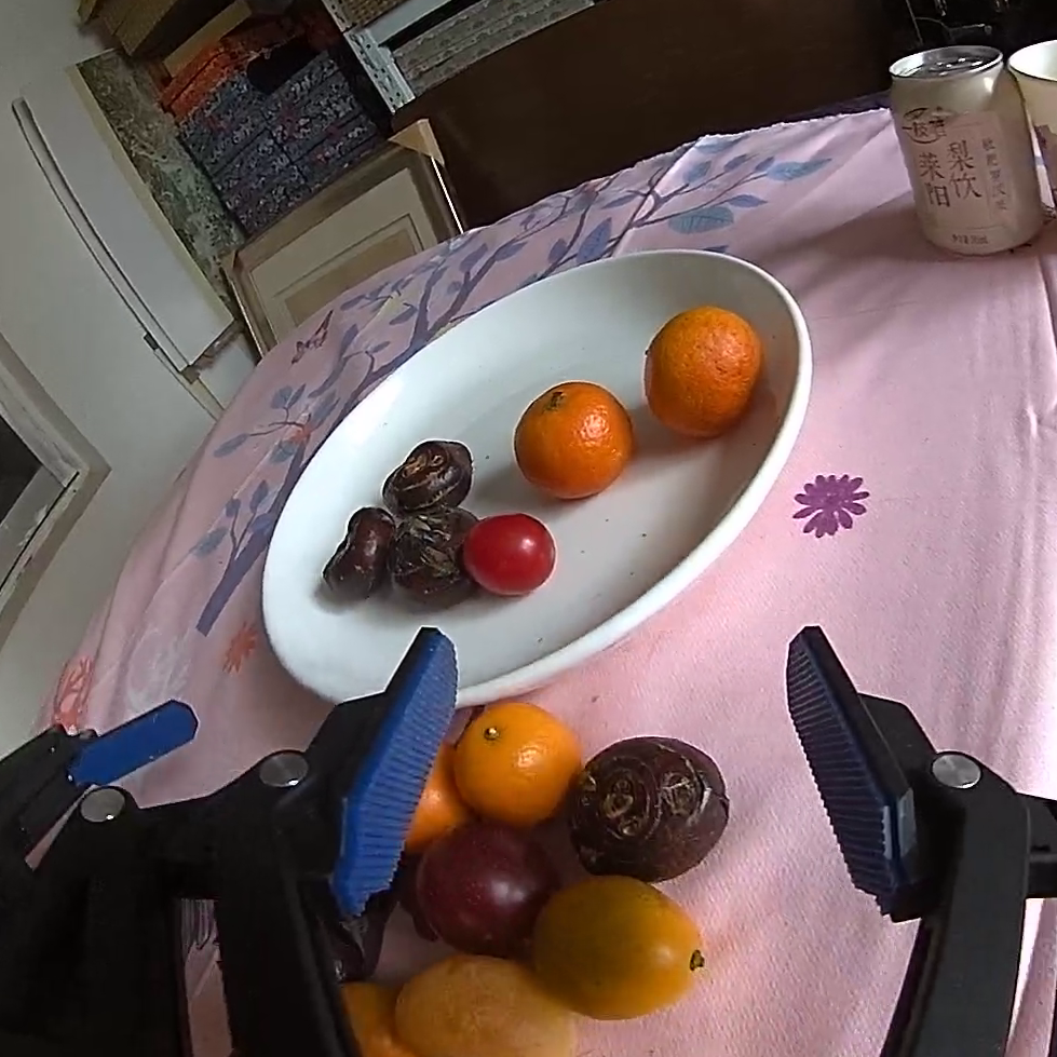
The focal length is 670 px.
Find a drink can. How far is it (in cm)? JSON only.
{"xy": [958, 112], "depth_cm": 22.3}
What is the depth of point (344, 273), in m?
1.272
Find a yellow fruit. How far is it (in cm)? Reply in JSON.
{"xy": [617, 951], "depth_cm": 11.5}
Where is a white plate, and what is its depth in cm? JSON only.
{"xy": [659, 527], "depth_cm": 23.1}
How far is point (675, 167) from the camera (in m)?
0.478
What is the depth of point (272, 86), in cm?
120.2
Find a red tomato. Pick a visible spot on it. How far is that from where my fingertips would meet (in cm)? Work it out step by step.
Where the fingertips would meet: pixel (629, 655), depth ≈ 12.9 cm
Red tomato: pixel (509, 552), depth ≈ 22.3 cm
Ahead = object depth - fingertip depth = 22.3 - 12.9 = 9.4 cm
Right of the fingertips ≈ -4.0 cm
Down from the fingertips ≈ -0.9 cm
Total distance = √(ahead² + right² + down²) = √(9.4² + (-4.0)² + (-0.9)²) = 10.3 cm
